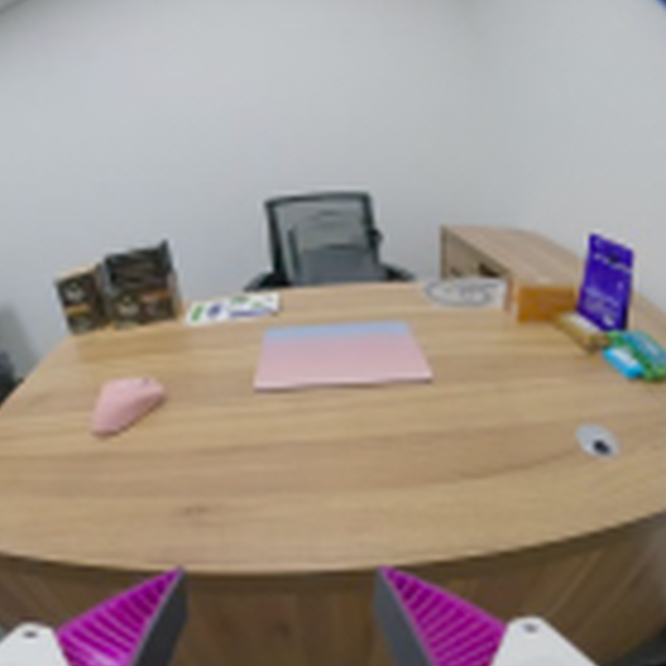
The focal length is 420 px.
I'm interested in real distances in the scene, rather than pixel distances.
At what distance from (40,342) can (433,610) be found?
2632 millimetres

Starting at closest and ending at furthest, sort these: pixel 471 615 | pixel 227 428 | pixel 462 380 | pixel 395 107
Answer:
pixel 471 615 < pixel 227 428 < pixel 462 380 < pixel 395 107

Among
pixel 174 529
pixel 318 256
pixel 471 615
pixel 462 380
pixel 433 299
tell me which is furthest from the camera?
pixel 318 256

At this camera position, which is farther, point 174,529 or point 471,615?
point 174,529

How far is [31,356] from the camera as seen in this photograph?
6.907 ft

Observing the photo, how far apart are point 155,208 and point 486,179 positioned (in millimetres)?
1548

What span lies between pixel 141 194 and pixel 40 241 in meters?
0.666

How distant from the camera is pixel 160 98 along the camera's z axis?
159.9 centimetres

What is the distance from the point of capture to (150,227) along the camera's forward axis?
6.079 ft

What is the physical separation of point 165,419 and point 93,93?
6.336 feet

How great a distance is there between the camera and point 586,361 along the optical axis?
562mm

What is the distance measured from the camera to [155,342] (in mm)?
675

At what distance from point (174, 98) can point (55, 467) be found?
1.789 m

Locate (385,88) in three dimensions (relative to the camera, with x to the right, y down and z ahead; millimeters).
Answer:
(274, -1104, 1625)

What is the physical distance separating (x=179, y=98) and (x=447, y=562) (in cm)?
198.3

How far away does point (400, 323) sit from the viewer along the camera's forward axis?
2.189 ft

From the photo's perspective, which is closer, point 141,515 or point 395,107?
point 141,515

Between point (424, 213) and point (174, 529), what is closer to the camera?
point (174, 529)

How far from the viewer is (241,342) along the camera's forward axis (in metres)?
0.647

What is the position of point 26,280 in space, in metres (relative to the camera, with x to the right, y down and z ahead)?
(-1.696, -0.387, 1.908)

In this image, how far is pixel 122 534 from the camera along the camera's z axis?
0.308 meters

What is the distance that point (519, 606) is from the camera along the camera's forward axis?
0.370 meters

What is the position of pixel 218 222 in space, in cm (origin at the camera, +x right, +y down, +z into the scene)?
(-51.3, -53.0, 186.6)
